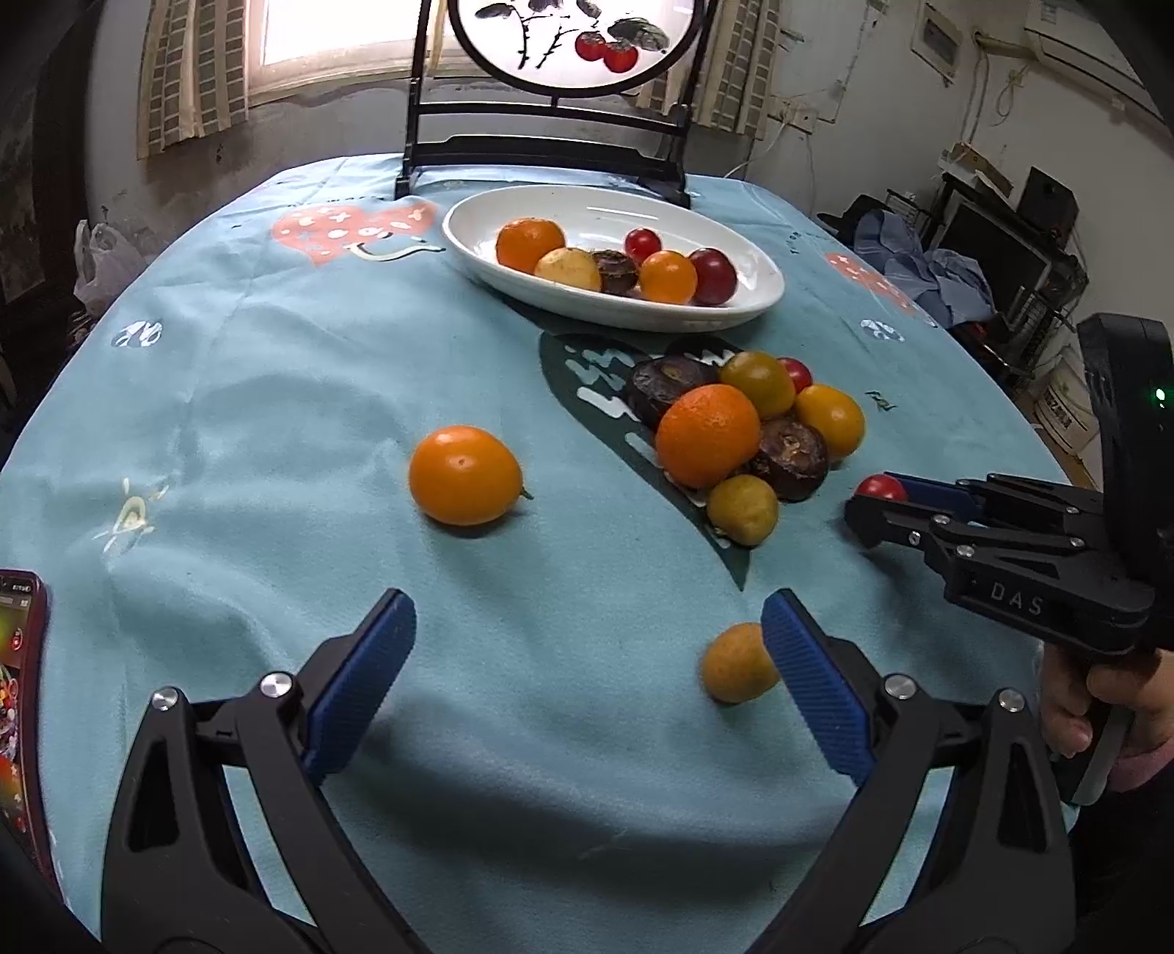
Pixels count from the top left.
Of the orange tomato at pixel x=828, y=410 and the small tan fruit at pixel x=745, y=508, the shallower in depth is the small tan fruit.
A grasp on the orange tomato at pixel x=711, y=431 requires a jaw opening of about 4.4 centimeters.
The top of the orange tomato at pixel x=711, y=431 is 3.6 centimeters above the work surface.
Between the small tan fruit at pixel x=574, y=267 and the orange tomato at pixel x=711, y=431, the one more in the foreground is the orange tomato.
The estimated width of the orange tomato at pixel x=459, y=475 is 3.6 centimeters.
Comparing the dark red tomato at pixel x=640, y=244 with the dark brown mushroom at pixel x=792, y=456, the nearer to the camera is the dark brown mushroom.
